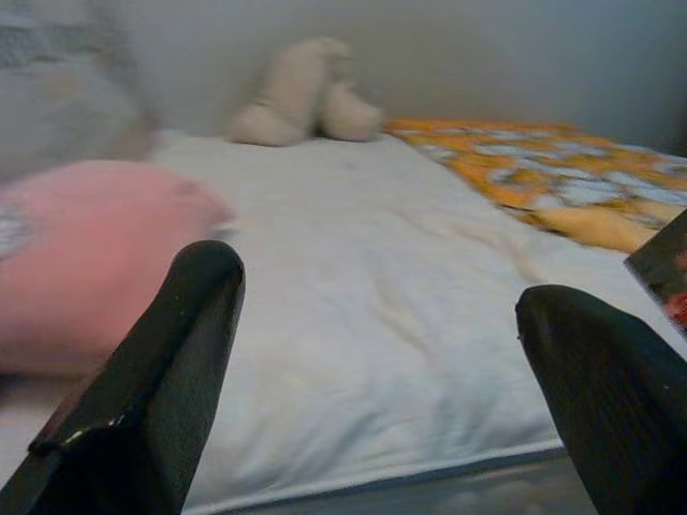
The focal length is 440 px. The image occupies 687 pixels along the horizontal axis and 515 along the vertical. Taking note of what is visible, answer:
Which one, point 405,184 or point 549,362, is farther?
point 405,184

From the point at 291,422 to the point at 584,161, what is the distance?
3.964 ft

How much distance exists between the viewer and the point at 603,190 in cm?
100.7

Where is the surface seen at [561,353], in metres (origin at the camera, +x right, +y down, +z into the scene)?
(0.043, 0.019, 0.087)

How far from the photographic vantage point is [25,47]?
2.347 ft

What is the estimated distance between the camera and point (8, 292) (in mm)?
352

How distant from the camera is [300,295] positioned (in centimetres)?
56.3

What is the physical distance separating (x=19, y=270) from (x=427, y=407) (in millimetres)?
385

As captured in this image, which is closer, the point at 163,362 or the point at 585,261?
the point at 163,362

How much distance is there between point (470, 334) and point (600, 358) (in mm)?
457

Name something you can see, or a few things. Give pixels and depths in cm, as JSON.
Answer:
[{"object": "white sheet", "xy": [365, 290], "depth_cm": 58.6}]

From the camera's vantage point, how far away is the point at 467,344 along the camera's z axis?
50.0 cm

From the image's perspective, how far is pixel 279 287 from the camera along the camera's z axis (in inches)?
22.81

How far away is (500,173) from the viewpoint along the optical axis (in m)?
1.085

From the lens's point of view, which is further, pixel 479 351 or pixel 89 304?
pixel 479 351

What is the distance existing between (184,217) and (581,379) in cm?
53.1

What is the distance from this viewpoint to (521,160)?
1205mm

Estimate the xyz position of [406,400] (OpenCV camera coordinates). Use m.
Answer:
(0.058, 0.140, 0.434)
